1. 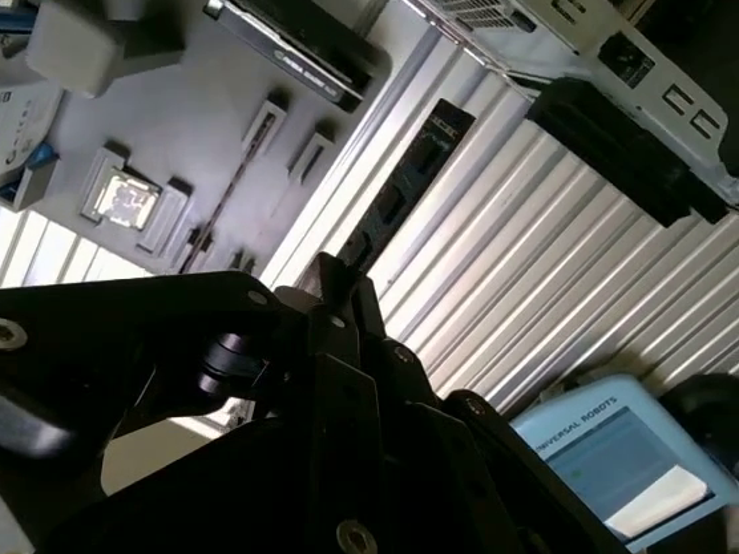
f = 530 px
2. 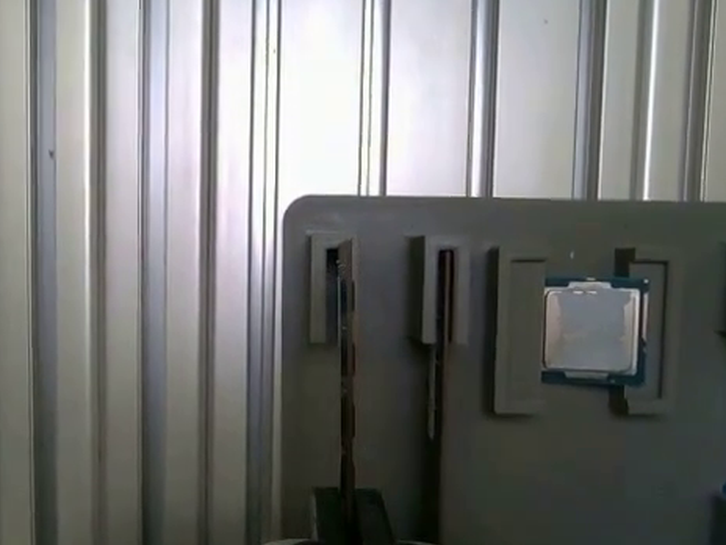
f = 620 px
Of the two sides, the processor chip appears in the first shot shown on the left.
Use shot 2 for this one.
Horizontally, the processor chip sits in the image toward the right.
